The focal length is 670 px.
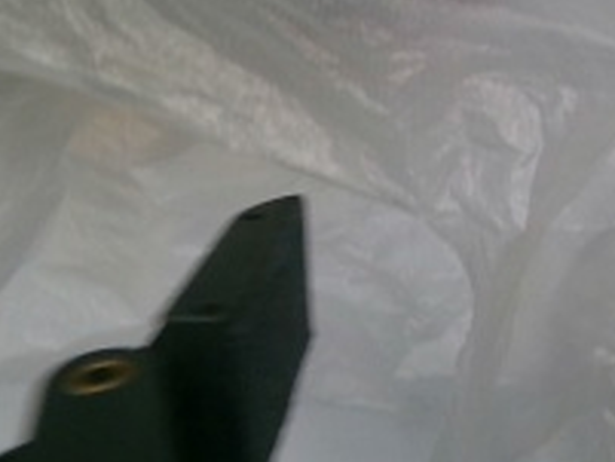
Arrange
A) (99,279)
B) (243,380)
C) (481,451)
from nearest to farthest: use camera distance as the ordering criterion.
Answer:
1. (243,380)
2. (481,451)
3. (99,279)

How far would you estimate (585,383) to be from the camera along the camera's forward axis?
175 millimetres

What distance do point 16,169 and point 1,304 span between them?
0.049 metres

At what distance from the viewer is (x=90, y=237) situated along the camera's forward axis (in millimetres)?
219

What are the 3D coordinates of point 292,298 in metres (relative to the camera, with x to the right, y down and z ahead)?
(-0.002, 0.009, 0.089)

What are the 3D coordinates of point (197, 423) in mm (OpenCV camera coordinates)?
(-11, 20, 72)

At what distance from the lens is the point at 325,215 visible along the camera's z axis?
0.688 ft

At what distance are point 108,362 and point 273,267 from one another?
2.1cm

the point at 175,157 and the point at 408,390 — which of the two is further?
the point at 175,157

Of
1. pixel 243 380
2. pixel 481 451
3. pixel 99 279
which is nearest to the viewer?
pixel 243 380

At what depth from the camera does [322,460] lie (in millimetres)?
175

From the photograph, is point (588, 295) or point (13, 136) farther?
point (13, 136)

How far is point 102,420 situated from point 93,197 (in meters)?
0.176

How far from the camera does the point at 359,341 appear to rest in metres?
0.190

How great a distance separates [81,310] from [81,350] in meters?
0.013

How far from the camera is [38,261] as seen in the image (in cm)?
21.7

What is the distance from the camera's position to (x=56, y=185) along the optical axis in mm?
232

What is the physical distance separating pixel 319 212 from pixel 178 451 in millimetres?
141

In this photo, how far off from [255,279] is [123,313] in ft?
0.445

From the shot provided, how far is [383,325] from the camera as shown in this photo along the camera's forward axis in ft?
0.628

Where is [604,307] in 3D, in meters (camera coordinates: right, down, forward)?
(0.087, 0.023, 0.185)

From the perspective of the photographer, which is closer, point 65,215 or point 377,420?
point 377,420

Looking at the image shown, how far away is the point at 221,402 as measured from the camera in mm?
71
